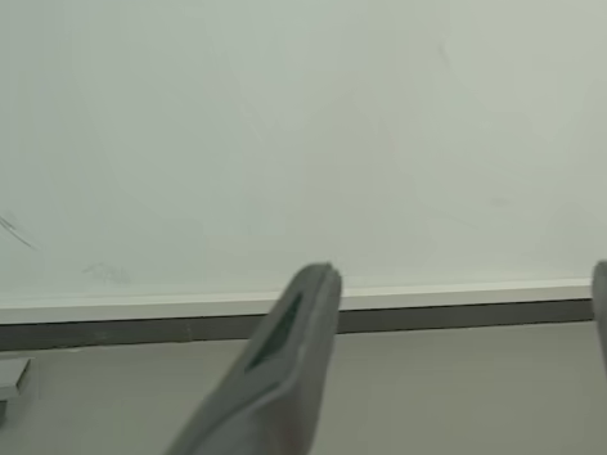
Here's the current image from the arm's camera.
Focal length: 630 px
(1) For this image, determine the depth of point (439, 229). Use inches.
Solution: Depth: 29 inches.
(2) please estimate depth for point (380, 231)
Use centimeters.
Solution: Around 75 centimeters.
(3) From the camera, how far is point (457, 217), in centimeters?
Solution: Looks like 74 centimeters.
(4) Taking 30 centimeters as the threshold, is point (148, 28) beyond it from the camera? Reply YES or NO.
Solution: YES
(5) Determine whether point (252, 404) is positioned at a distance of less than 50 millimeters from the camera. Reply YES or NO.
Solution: NO
